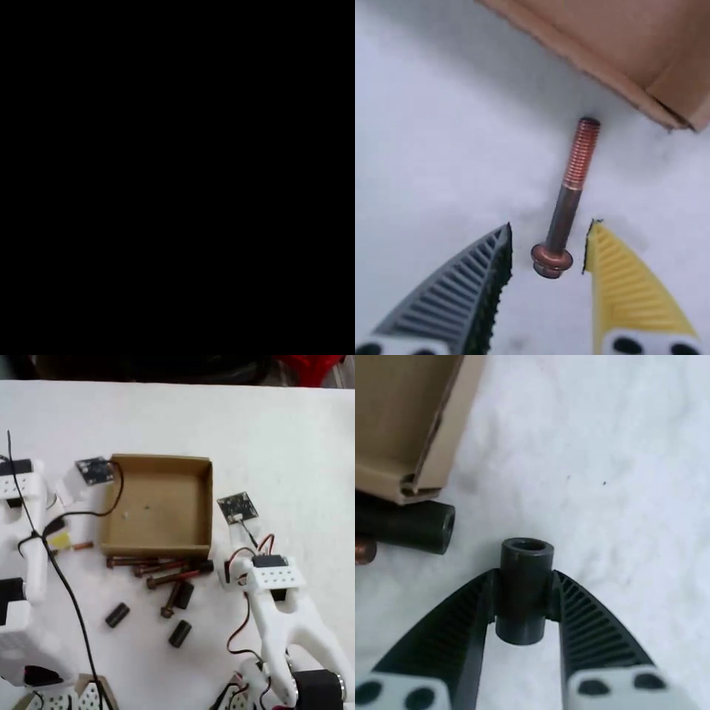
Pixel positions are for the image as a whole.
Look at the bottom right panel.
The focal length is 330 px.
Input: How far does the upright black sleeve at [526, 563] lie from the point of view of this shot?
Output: 11.1cm.
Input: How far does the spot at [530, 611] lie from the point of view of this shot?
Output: 11.6cm.
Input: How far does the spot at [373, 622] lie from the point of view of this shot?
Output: 13.2cm.
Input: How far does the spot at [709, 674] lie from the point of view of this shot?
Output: 14.5cm.
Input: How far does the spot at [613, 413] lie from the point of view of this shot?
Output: 12.4cm.
